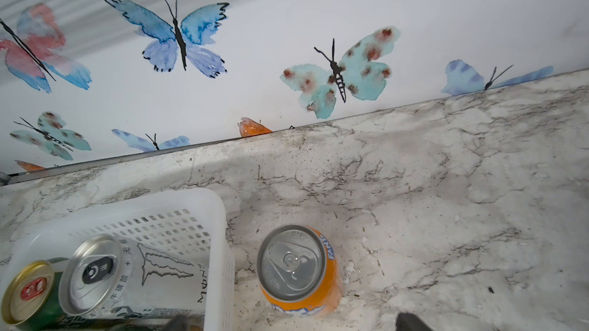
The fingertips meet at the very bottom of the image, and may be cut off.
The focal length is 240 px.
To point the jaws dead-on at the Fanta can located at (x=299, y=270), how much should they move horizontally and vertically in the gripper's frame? Shift 0.8 centimetres to the right and 3.7 centimetres down.
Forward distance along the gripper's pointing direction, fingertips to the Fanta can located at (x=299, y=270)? Roughly 7.1 centimetres ahead of the tips.
